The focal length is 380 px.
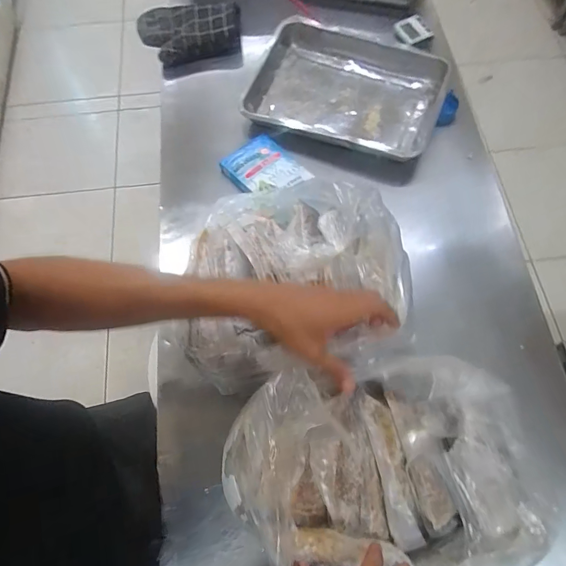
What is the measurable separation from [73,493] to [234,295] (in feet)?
0.917

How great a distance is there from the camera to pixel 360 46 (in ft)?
3.102

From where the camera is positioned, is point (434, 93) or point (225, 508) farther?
point (434, 93)

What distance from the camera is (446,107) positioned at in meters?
0.861

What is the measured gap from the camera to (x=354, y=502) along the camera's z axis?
399mm

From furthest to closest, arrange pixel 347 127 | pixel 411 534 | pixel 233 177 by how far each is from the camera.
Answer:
pixel 347 127 > pixel 233 177 > pixel 411 534

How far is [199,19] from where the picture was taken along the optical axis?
97.2 centimetres

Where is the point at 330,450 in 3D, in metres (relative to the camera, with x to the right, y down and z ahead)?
(0.055, 0.199, 0.425)

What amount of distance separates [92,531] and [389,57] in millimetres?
1044

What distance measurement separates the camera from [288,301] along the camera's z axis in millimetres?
367

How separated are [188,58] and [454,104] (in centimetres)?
60.7

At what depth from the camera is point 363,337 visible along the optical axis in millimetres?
426

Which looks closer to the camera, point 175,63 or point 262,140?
point 262,140

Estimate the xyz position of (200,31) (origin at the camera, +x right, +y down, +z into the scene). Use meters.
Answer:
(-0.194, -0.571, 0.965)

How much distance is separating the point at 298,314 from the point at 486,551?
0.959 ft

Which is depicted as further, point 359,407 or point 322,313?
point 359,407

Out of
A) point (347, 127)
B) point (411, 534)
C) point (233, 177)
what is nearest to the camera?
point (411, 534)

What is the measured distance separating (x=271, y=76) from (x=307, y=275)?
631 millimetres

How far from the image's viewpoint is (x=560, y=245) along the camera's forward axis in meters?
2.196

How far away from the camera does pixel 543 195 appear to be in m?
2.271

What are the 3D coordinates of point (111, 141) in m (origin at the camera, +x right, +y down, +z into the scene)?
(-0.899, -0.713, 2.072)

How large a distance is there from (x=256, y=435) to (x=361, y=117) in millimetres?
708

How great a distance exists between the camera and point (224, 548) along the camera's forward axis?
1.632 feet
